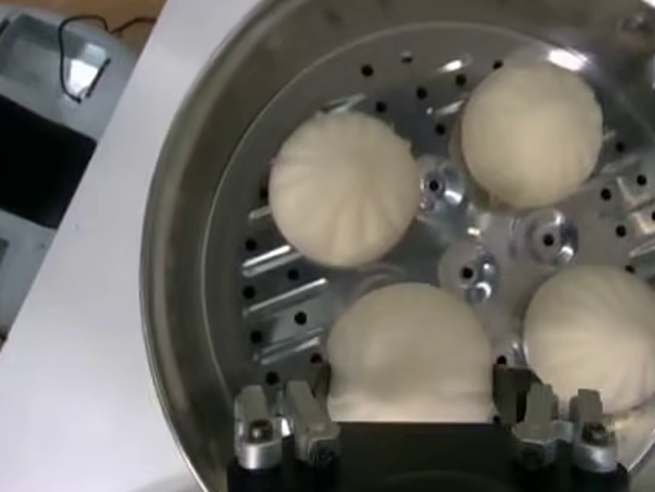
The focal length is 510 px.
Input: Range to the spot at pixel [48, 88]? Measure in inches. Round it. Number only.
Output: 39
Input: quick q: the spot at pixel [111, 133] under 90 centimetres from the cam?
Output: Yep.
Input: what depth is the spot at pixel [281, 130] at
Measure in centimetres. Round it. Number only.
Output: 28
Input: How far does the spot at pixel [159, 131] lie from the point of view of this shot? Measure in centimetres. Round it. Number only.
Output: 43
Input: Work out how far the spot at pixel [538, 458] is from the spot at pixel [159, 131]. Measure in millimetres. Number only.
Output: 388
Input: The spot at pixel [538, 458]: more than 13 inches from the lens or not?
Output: Nope.
